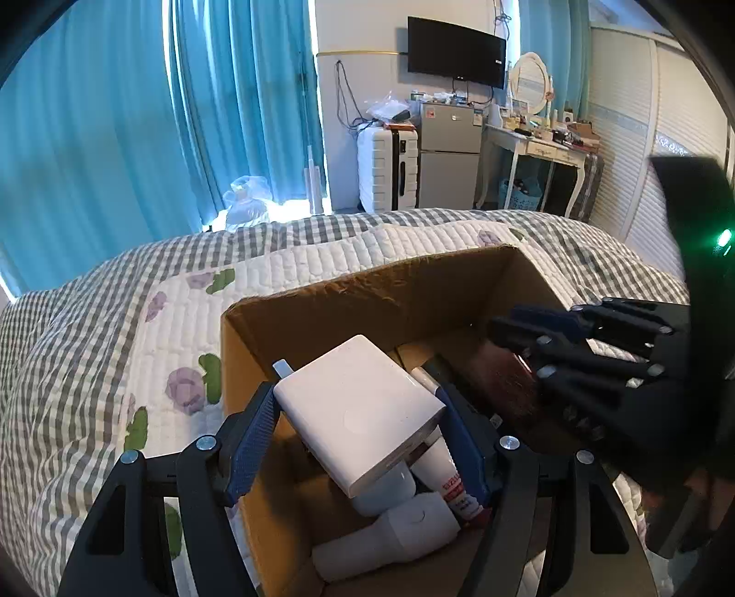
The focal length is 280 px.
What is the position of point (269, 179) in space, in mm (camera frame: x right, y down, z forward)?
(-619, -959, 1788)

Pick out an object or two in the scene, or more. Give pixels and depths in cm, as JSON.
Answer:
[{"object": "cardboard box", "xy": [368, 293], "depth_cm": 18.0}, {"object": "white power bank", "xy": [357, 411], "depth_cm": 9.8}]

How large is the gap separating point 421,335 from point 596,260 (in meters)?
0.348

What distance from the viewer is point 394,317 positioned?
0.214 meters

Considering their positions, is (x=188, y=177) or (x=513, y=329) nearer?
(x=513, y=329)

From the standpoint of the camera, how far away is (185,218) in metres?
1.485

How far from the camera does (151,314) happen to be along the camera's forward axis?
26.1 centimetres

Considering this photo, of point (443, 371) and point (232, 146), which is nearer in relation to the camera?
point (443, 371)

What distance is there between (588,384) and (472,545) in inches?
5.78

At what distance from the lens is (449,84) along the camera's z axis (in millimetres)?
1353

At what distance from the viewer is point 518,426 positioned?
8.00 inches

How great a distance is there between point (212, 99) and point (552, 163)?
2.578 metres

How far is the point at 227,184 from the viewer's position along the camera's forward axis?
5.743 feet

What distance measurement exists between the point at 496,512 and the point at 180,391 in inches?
9.99

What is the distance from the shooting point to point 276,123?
1.531 meters

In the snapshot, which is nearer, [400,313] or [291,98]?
[400,313]

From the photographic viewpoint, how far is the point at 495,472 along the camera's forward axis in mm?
69

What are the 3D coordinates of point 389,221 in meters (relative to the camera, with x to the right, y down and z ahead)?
(0.046, -0.130, 0.380)
